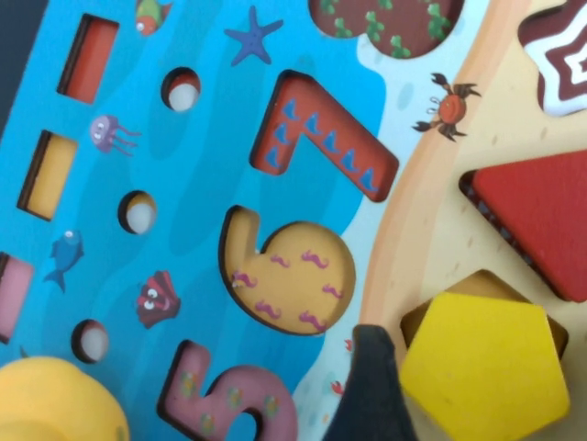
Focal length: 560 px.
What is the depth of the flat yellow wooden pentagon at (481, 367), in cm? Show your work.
Physical span ≈ 2.8 cm
Edge pixels: (403, 367), (560, 367)
Span in pixels = 560 - 403 = 157 px
Depth = focal length * physical span / span in pixels = 560 * 2.8 / 157 = 10.0 cm
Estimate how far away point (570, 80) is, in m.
0.115
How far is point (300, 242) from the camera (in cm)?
13.0
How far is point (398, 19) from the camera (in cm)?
12.6
